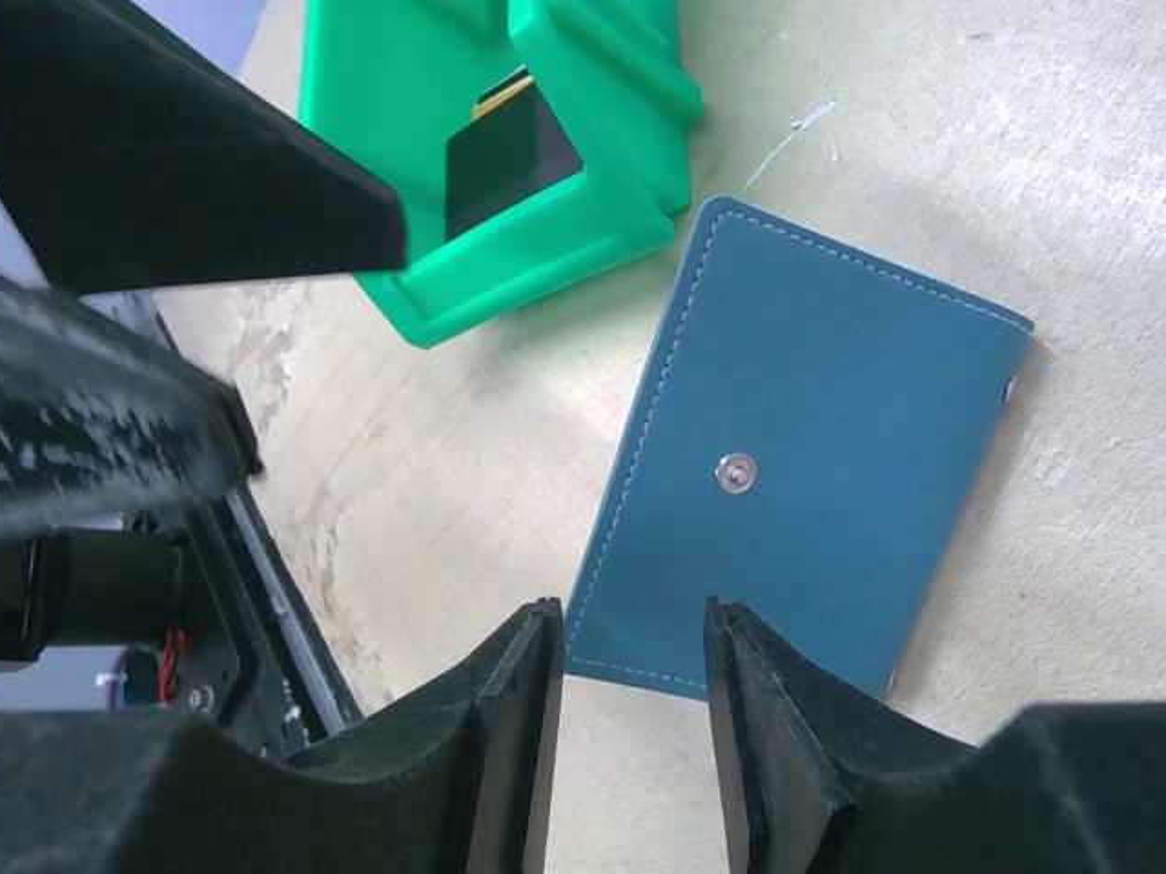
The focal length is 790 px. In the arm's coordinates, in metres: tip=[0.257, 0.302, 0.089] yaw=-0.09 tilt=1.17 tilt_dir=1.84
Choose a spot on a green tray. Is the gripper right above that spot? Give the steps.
Green tray: at (401, 55)
Where the gripper would land: (707, 592)
Gap right in the image ~ -0.141 m
Gap up in the image ~ 0.208 m
Image right, in the arm's axes = (cos(yaw), sin(yaw)) = (cos(-0.09), sin(-0.09)) = (0.996, -0.090)
Image up, in the arm's axes = (-sin(yaw), cos(yaw)) = (0.090, 0.996)
Move = gap right * image right + gap up * image up = -0.141 * (0.996, -0.090) + 0.208 * (0.090, 0.996) = (-0.122, 0.220) m
New position = tip + move = (0.257, 0.302) + (-0.122, 0.220) = (0.135, 0.522) m
Length of the move = sqrt((-0.122)**2 + 0.220**2) = 0.252 m
Lined up (within 0.02 m)? 0.252 >= 0.02, so no
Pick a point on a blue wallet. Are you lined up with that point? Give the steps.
Blue wallet: at (831, 365)
Where the gripper would land: (707, 592)
Gap right in the image ~ 0.027 m
Gap up in the image ~ 0.047 m
Image right, in the arm's axes = (cos(yaw), sin(yaw)) = (cos(-0.09), sin(-0.09)) = (0.996, -0.090)
Image up, in the arm's axes = (-sin(yaw), cos(yaw)) = (0.090, 0.996)
Move = gap right * image right + gap up * image up = 0.027 * (0.996, -0.090) + 0.047 * (0.090, 0.996) = (0.031, 0.044) m
New position = tip + move = (0.257, 0.302) + (0.031, 0.044) = (0.288, 0.346) m
Length of the move = sqrt(0.031**2 + 0.044**2) = 0.054 m
Lined up (within 0.02 m)? 0.054 >= 0.02, so no
